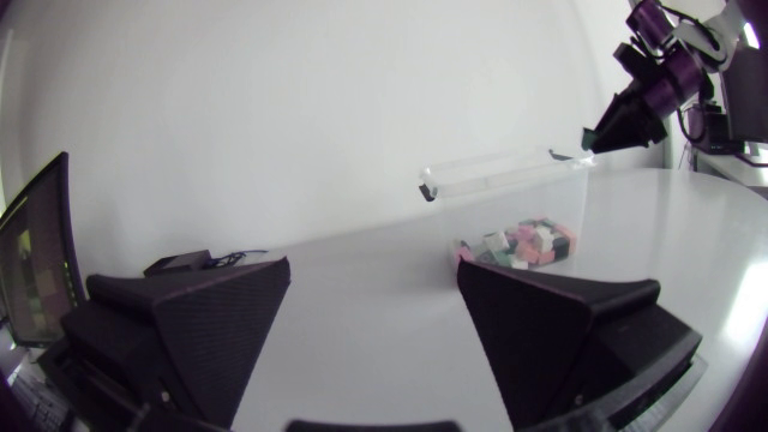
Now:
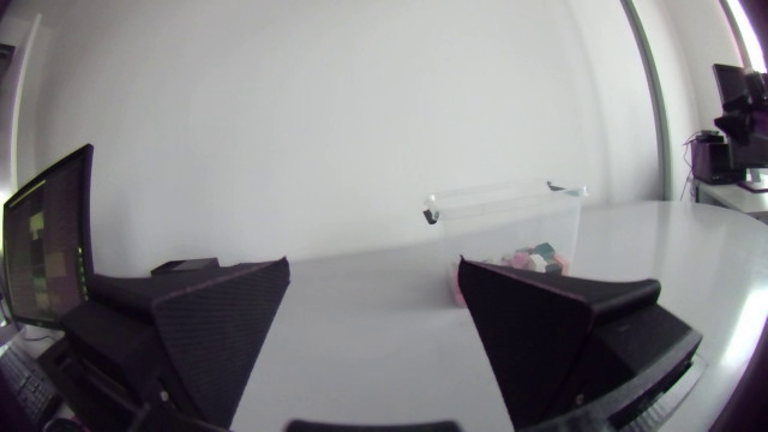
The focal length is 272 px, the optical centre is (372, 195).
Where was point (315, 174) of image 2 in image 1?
[302, 153]
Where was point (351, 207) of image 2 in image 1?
[342, 184]
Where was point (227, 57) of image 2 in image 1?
[202, 40]
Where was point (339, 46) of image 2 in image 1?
[318, 18]
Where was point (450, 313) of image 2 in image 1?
[453, 296]
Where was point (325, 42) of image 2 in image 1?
[304, 15]
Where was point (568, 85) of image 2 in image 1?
[562, 50]
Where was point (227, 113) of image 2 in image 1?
[206, 98]
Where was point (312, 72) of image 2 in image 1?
[292, 47]
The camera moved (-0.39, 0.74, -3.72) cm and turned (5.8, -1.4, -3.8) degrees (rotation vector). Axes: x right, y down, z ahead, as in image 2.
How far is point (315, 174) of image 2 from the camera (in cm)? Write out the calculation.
Same point in image 1: (302, 153)
Lens distortion: small
Without the rotation = (302, 153) rotated by (-5.8, 1.4, 3.8) degrees = (312, 177)
Shift in x = 312 - 315 = -3 px, too small to triangulate
Estimated depth ≈ 78.3 cm
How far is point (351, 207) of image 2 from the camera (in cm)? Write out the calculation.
Same point in image 1: (342, 184)
Lens distortion: small
Without the rotation = (342, 184) rotated by (-5.8, 1.4, 3.8) degrees = (349, 210)
Shift in y = 210 - 207 = 3 px, too small to triangulate
Estimated depth ≈ 79.6 cm
